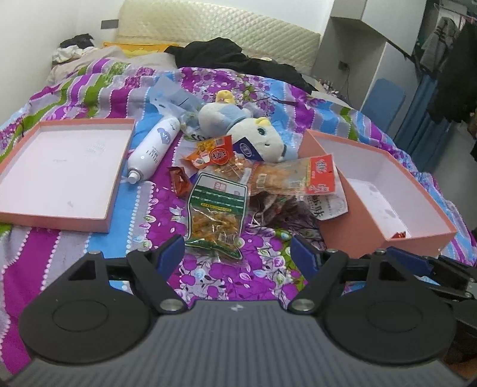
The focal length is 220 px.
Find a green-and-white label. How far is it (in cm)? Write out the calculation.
Position in the image: (216, 214)
Endpoints: (187, 212), (244, 218)
Size in pixels = sqrt((244 - 187)^2 + (218 - 212)^2) = 57 px
Physical size: about 9.1 cm
Distance from the camera = focal length * physical size / size in pixels = 220 * 9.1 / 57 = 35.1 cm
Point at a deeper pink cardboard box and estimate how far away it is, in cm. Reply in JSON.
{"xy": [384, 190], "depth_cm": 56.5}
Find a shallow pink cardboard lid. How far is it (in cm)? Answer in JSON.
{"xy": [59, 167], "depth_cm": 35.7}
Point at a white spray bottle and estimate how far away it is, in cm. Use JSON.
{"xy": [155, 146], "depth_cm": 41.6}
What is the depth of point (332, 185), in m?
0.34
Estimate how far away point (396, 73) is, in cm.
153.7
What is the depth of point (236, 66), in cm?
85.0
